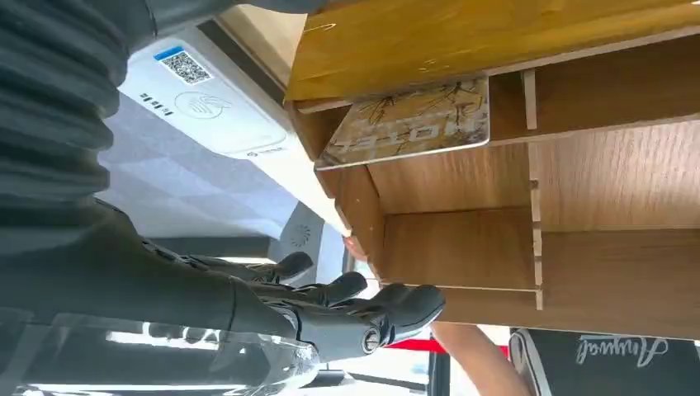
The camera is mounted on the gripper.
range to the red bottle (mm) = no red bottle in view
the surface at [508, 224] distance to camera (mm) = 217
